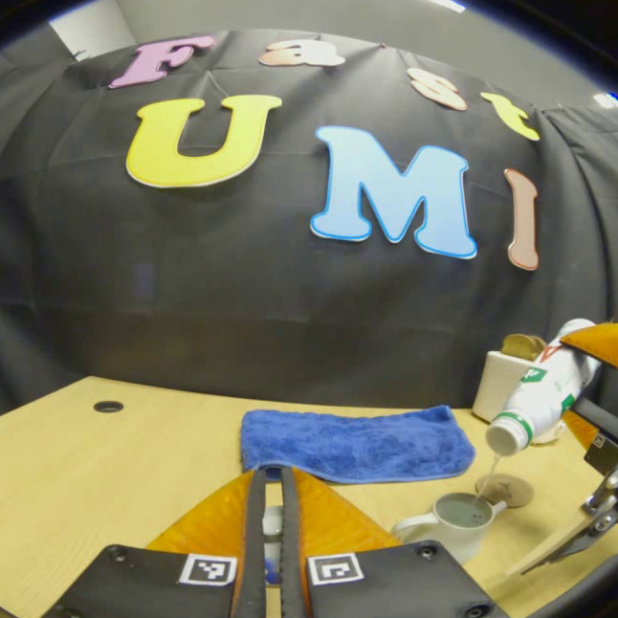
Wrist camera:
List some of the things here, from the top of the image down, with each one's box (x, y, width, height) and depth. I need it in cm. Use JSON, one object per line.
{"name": "yellow letter", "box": [126, 95, 156, 93], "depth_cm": 53.4}
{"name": "blue letter", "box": [311, 126, 166, 133], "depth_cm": 56.9}
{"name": "blue towel", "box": [241, 405, 234, 78], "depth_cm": 42.0}
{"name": "white mug", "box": [391, 493, 115, 71], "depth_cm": 19.8}

